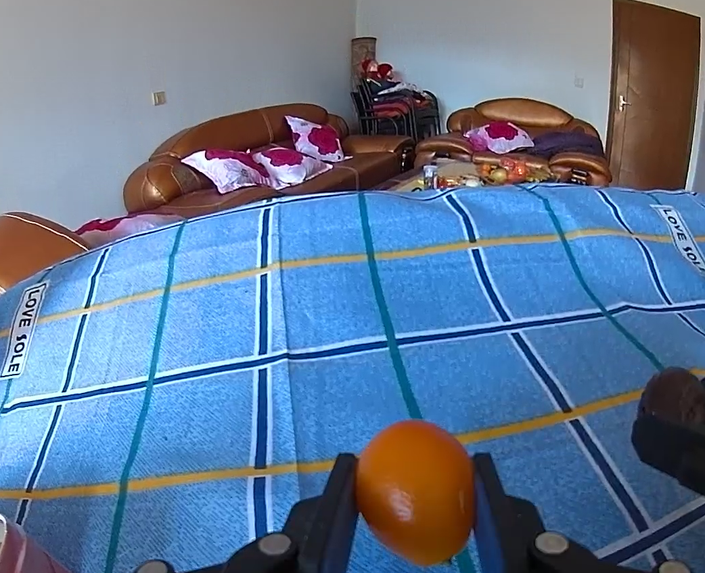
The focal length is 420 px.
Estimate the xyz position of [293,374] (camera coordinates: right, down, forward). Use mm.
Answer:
(-33, 49, 227)

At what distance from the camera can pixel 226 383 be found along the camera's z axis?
0.751 feet

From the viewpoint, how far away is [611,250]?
0.958 feet

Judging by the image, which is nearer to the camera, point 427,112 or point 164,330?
point 164,330

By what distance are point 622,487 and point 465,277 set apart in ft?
0.59

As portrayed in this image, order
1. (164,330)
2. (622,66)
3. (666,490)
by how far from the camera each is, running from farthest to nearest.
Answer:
(622,66) → (164,330) → (666,490)

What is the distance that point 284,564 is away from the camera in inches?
2.62

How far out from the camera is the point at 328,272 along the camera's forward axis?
0.29 meters

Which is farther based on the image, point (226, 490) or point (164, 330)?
point (164, 330)

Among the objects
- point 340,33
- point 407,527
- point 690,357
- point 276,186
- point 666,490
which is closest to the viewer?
point 407,527

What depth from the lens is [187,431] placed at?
0.20m

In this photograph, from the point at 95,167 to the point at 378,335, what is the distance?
2435mm

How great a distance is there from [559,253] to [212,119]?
9.540ft

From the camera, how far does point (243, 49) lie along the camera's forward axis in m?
2.76

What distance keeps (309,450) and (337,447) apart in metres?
0.01

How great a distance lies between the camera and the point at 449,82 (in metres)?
3.76

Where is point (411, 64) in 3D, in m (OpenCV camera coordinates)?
(0.517, -2.331, 3.842)

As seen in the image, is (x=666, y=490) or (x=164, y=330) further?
(x=164, y=330)

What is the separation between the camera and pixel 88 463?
186 millimetres

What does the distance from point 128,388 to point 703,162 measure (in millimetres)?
4517

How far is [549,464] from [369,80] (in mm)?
4080

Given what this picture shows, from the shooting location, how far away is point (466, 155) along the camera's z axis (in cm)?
300.1

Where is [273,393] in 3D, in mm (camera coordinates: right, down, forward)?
(-44, 57, 218)
